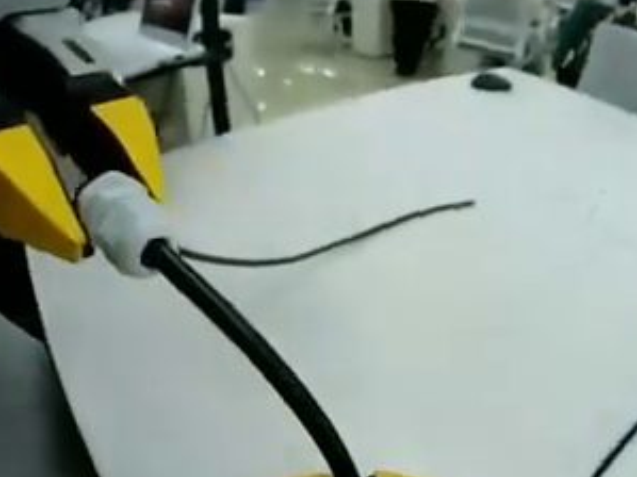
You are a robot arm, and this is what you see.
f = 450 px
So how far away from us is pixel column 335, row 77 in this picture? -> approximately 381.2 centimeters
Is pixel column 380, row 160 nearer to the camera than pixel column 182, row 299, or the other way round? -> pixel column 182, row 299
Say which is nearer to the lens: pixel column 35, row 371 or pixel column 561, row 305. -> pixel column 35, row 371
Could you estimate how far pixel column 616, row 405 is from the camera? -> approximately 28.0 centimeters
